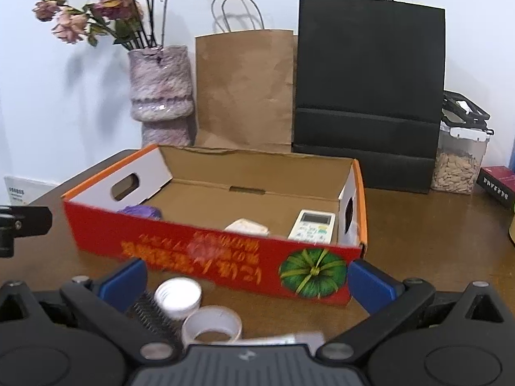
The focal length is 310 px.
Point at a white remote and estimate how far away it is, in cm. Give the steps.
Location: (313, 226)
Opposite edges: (294, 223), (333, 229)
Size in pixels = √((333 - 294)² + (229 - 223)²) = 39 px
True size ≈ 4.7 cm
Depth = focal length · true size / size in pixels = 310 · 4.7 / 39 = 37.4 cm
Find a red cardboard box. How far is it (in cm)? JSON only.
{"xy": [202, 190], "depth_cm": 49.7}
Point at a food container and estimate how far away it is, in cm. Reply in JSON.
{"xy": [465, 135], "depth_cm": 42.3}
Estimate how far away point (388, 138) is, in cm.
47.2
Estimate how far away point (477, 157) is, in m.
0.440
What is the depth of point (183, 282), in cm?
27.3
